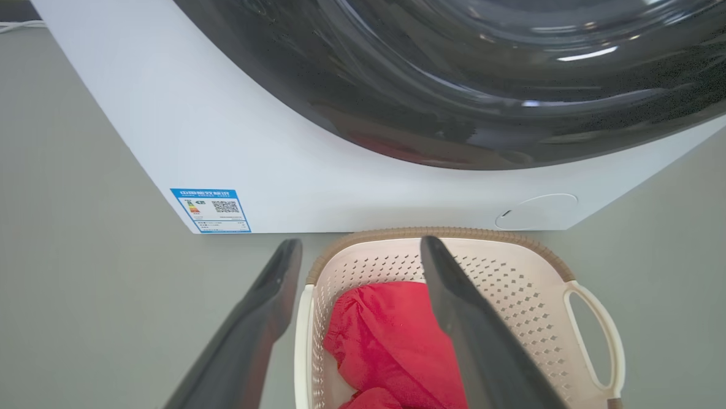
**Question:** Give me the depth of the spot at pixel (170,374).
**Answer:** Somewhere near 0.341 m.

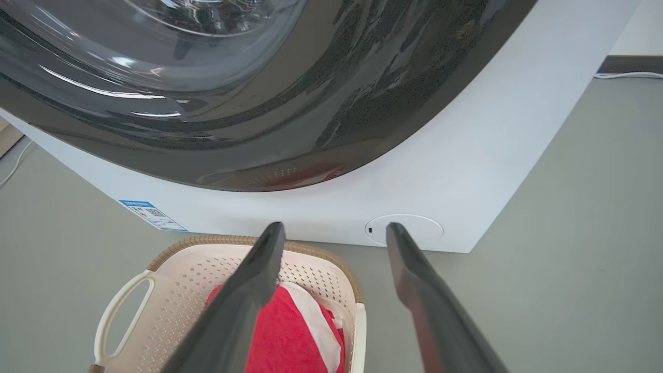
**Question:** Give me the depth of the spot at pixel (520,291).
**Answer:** Somewhere near 0.396 m.

